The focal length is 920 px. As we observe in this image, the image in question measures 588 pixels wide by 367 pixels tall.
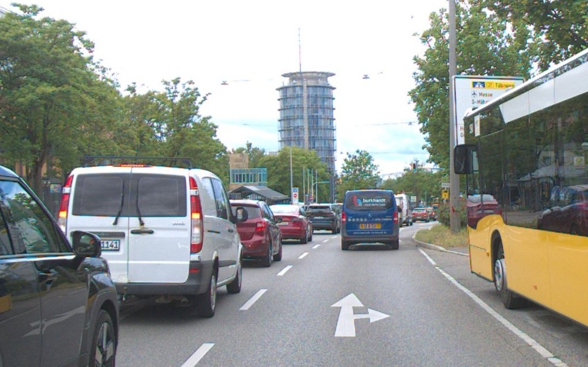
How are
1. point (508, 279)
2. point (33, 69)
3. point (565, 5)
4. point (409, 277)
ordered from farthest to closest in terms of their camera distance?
1. point (33, 69)
2. point (409, 277)
3. point (565, 5)
4. point (508, 279)

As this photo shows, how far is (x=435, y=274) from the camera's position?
757 inches

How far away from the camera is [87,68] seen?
59.6 meters

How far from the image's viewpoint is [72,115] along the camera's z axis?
181 ft

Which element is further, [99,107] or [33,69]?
[99,107]

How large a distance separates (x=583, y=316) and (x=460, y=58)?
2630cm

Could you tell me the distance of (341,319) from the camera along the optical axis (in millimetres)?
12039

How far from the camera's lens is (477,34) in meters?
34.5

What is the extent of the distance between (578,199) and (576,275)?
0.74 m

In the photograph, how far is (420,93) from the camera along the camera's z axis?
120 feet

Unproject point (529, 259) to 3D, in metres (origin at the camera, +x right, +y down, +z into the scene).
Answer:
(2.89, 0.89, 11.09)

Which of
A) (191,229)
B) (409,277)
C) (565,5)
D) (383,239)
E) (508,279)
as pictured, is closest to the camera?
(191,229)

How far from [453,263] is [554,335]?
12455mm

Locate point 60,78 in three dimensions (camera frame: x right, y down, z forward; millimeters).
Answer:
(-12807, -5483, 52378)

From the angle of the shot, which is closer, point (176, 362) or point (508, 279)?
point (176, 362)

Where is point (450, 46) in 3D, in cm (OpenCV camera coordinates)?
(585, -487, 3397)

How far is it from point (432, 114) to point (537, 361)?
90.5 ft

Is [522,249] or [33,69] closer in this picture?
[522,249]

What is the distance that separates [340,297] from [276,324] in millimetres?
3061

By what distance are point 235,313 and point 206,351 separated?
333cm

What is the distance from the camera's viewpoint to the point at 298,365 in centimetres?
873

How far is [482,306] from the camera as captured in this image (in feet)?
43.7

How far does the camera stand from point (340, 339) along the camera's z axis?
406 inches
